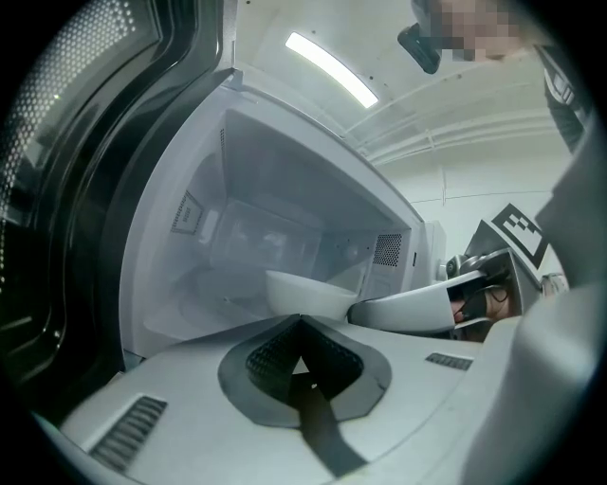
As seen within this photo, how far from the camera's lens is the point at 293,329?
90 millimetres

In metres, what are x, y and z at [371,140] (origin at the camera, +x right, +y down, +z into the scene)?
(1.215, -1.851, 2.120)

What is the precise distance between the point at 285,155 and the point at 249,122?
4.7 cm

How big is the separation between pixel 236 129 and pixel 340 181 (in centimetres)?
11.5

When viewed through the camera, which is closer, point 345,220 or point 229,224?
point 345,220

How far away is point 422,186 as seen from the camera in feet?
5.526

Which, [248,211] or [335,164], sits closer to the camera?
[335,164]

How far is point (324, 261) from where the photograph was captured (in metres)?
0.372

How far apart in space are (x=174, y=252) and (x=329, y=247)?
0.326 meters

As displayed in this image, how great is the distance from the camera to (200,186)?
0.529 feet

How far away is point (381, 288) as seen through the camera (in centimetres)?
21.4

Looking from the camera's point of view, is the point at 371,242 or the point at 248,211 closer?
the point at 371,242

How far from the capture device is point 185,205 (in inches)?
5.96

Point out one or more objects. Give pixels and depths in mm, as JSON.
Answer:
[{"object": "bowl", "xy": [305, 295], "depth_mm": 118}]

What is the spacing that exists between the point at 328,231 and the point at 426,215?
2001 millimetres

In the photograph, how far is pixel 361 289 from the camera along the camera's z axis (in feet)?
0.807

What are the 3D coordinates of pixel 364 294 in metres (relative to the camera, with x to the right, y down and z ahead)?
(0.109, 0.092, 0.237)

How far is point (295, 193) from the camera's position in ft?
0.726
